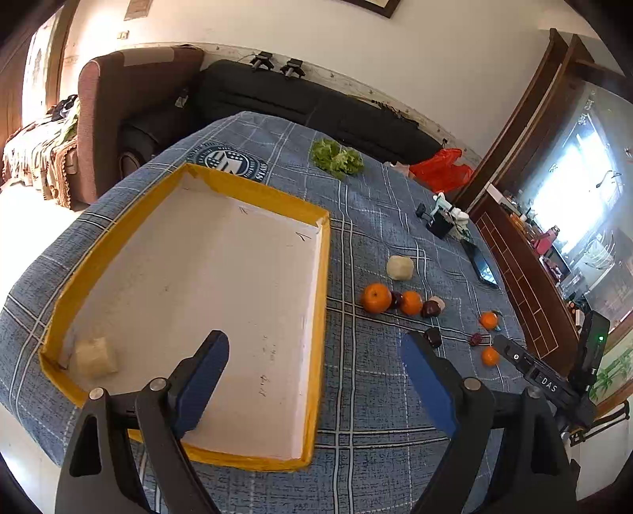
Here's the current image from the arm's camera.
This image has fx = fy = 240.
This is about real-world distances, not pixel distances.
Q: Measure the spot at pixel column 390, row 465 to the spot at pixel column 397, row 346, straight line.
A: 148 millimeters
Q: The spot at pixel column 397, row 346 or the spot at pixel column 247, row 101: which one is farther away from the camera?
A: the spot at pixel column 247, row 101
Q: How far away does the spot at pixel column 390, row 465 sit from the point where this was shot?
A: 170 millimeters
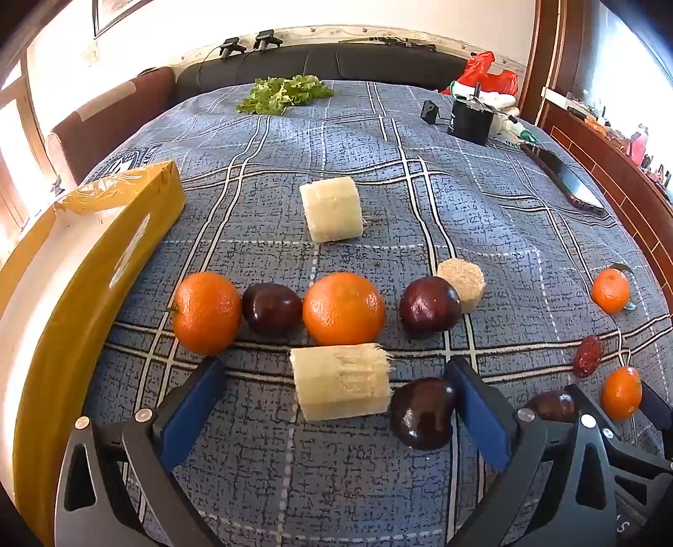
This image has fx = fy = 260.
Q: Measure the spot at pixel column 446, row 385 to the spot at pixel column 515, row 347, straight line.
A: 61 millimeters
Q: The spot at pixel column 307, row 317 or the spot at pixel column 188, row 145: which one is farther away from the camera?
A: the spot at pixel column 188, row 145
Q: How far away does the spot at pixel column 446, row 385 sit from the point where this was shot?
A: 88 millimeters
